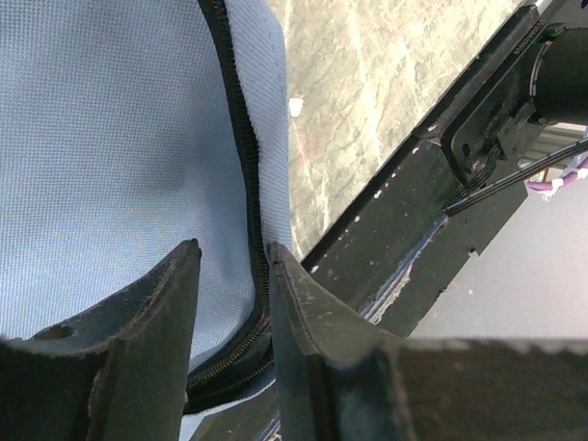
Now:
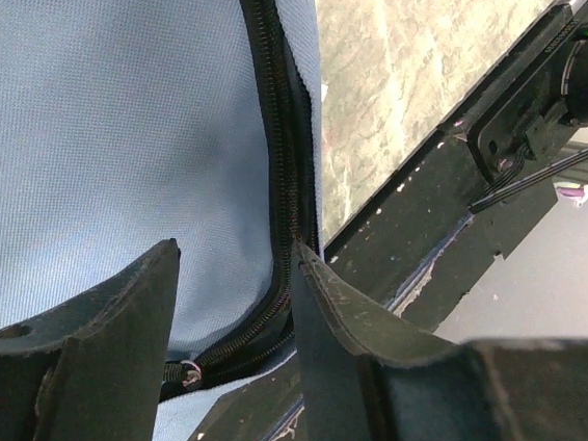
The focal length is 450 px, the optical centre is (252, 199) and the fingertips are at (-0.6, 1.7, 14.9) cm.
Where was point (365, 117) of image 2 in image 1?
[340, 127]
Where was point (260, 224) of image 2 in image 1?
[239, 236]
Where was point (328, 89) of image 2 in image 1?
[304, 103]
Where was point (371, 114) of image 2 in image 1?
[347, 125]
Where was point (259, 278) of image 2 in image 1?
[241, 302]
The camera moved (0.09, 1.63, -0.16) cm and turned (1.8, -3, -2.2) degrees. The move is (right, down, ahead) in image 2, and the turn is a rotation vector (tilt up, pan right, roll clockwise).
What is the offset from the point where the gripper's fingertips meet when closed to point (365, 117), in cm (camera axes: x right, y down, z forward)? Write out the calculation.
In image 1: (340, 127)
Lens distortion: small
Without the rotation = (340, 127) rotated by (-1.8, 3, 2.2) degrees = (367, 145)
Parallax in y = 145 - 117 = 28 px
Pixels from centre = 145 - 199 = -54 px
Depth = (focal length * move down - pixels from centre * move ahead) / parallax = (450 * 1.63 - (-54) * (-0.16)) / 28 = (733.5 - 8.64) / 28 = 724.86 / 28 = 25.9 cm
Right of the camera = (x - centre x) * depth / focal length = (365 - 252) * 25.9 / 450 = 6.5 cm
Down from the camera = (y - centre y) * depth / focal length = (117 - 199) * 25.9 / 450 = -4.7 cm
From the fingertips = (right, down, depth) - fingertips = (6.5, -4.7, 25.9) - (-0.6, 1.7, 14.9) = (7.1, -6.4, 11.0) cm
If I closed now, would that point be between the fingertips? no
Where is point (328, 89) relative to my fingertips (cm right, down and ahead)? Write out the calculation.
In image 1: (304, 103)
Lens distortion: small
Without the rotation = (304, 103) rotated by (-1.8, 3, 2.2) degrees = (331, 120)
Parallax in y = 120 - 89 = 31 px
Pixels from centre = 120 - 199 = -79 px
Depth = (focal length * move down - pixels from centre * move ahead) / parallax = (450 * 1.63 - (-79) * (-0.16)) / 31 = (733.5 - 12.64) / 31 = 720.86 / 31 = 23.3 cm
Right of the camera = (x - centre x) * depth / focal length = (328 - 252) * 23.3 / 450 = 3.9 cm
Down from the camera = (y - centre y) * depth / focal length = (89 - 199) * 23.3 / 450 = -5.7 cm
From the fingertips = (right, down, depth) - fingertips = (3.9, -5.7, 23.3) - (-0.6, 1.7, 14.9) = (4.5, -7.4, 8.4) cm
If I closed now, would that point be between the fingertips? no
